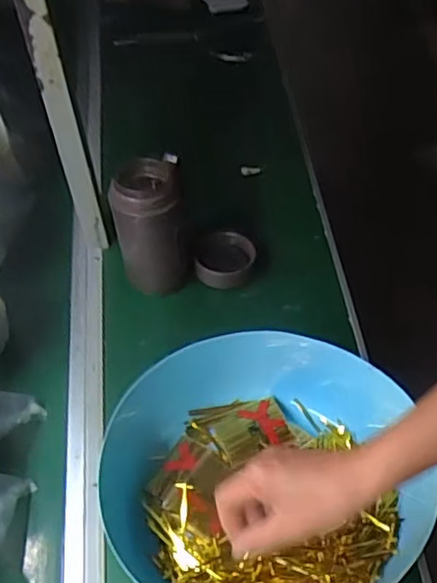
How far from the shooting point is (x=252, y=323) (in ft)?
2.863

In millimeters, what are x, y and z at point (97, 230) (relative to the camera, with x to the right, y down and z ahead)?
(-171, -78, 985)

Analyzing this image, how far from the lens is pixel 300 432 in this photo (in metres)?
0.711

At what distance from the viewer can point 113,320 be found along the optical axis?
2.821ft

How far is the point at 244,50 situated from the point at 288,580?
3.862 feet

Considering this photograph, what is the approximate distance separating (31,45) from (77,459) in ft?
1.546

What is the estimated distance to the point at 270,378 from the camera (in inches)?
30.41

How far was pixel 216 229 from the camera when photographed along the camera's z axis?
0.979m

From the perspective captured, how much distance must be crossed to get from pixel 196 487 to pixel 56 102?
0.509 metres

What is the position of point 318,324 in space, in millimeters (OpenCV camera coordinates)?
(145, 50, 889)

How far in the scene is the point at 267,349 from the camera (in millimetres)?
741

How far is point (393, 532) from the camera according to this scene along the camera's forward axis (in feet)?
1.975

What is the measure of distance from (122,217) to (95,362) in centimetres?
18.4

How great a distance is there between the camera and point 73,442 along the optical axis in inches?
29.40

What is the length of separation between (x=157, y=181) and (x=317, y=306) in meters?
0.271

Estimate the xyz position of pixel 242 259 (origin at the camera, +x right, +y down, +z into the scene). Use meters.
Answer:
(0.040, -0.040, 0.947)

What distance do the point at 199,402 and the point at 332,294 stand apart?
0.957ft

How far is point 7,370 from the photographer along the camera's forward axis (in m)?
0.989
